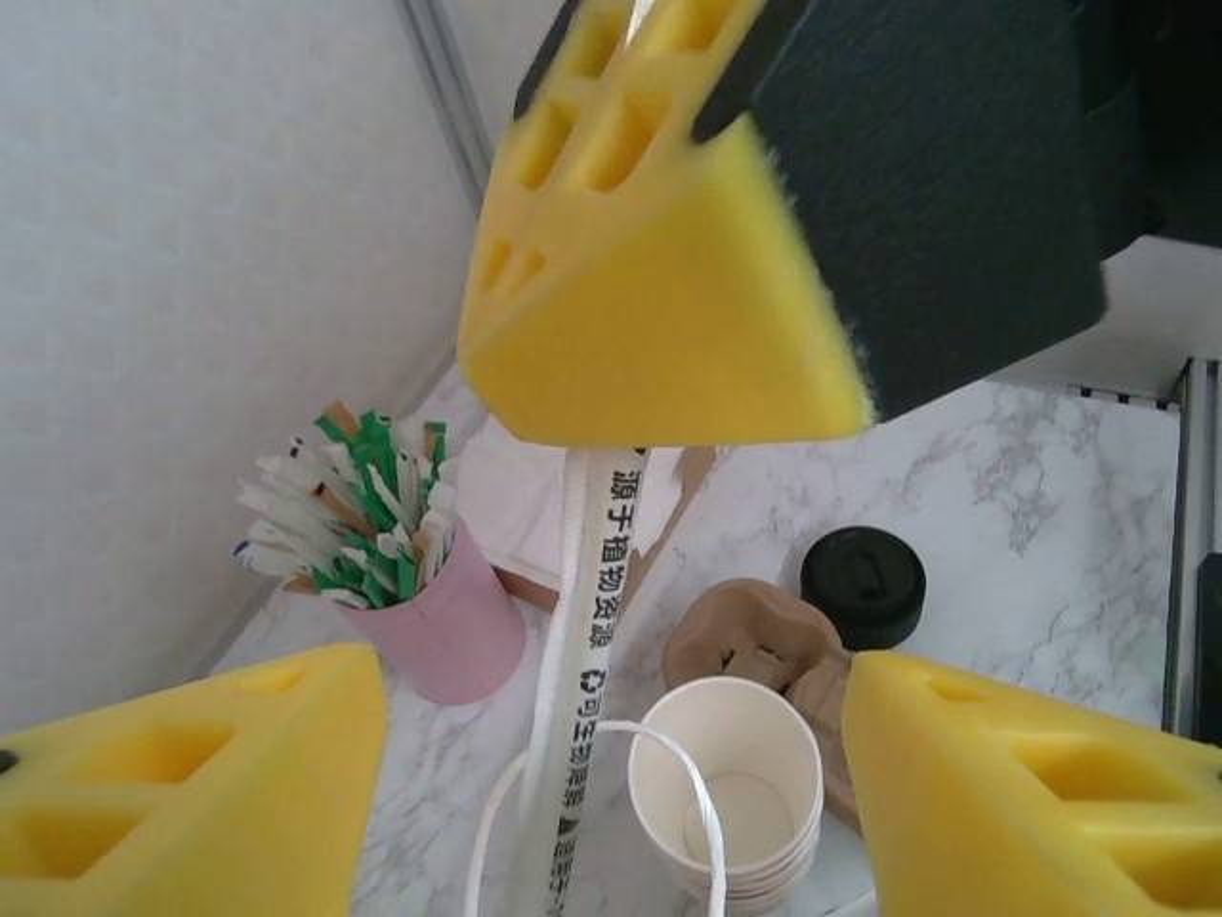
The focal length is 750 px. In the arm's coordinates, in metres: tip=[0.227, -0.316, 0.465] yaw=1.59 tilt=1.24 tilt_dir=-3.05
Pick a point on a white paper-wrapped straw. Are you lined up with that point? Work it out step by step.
White paper-wrapped straw: pixel (594, 633)
Spot straight below the gripper: below the picture
Error right in the picture ≈ -0.003 m
Error up in the picture ≈ 0.007 m
Picture right, in the arm's axes = (cos(yaw), sin(yaw)) = (cos(1.59), sin(1.59)) = (-0.019, 1.000)
Picture up, in the arm's axes = (-sin(yaw), cos(yaw)) = (-1.000, -0.019)
Move = error right × picture right + error up × picture up = -0.003 × (-0.019, 1.000) + 0.007 × (-1.000, -0.019) = (-0.007, -0.003) m
Target = tip + move = (0.227, -0.316) + (-0.007, -0.003) = (0.220, -0.319) m
Distance to move = √((-0.007)² + (-0.003)²) = 0.008 m
Lined up (within 0.02 m)? 0.008 < 0.02, so yes
